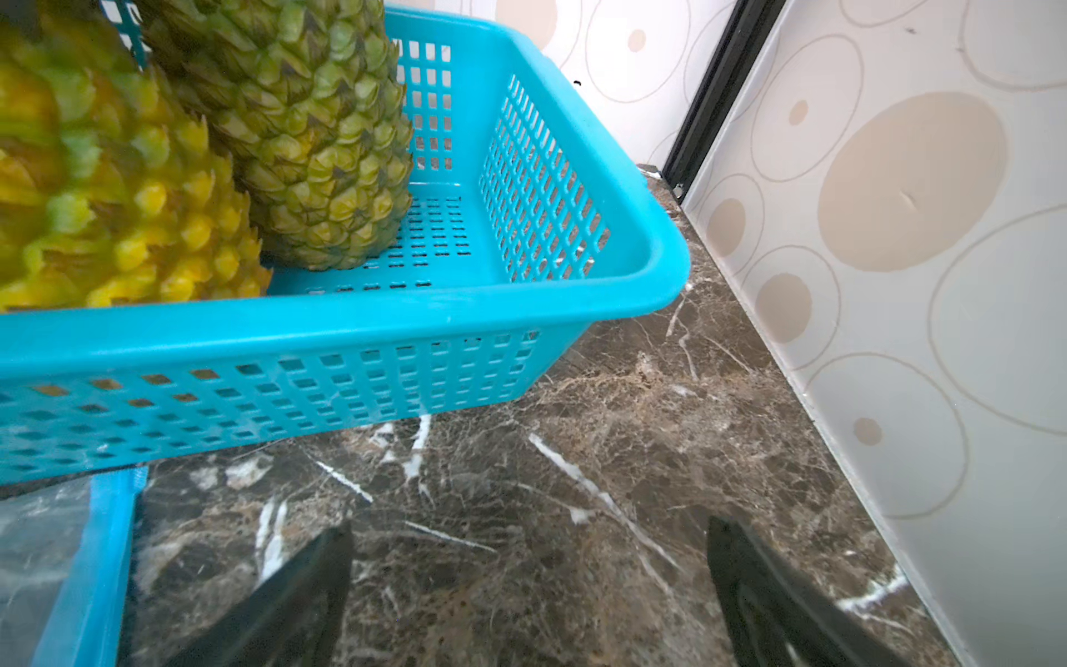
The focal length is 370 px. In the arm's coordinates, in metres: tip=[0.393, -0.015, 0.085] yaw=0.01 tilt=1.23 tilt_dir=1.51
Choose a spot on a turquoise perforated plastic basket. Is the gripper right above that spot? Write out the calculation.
Turquoise perforated plastic basket: pixel (539, 244)
Where the gripper would land: (498, 602)
Offset right in the image ≈ 0.005 m
Offset up in the image ≈ 0.146 m
Image right, in the arm's axes = (cos(yaw), sin(yaw)) = (cos(0.01), sin(0.01)) = (1.000, 0.010)
Image up, in the arm's axes = (-sin(yaw), cos(yaw)) = (-0.010, 1.000)
Move = offset right × image right + offset up × image up = 0.005 × (1.000, 0.010) + 0.146 × (-0.010, 1.000) = (0.004, 0.146) m
New position = tip + move = (0.393, -0.015) + (0.004, 0.146) = (0.397, 0.131) m
Distance to move = √(0.004² + 0.146²) = 0.146 m
Lined up (within 0.02 m)? 0.146 ≥ 0.02, so no
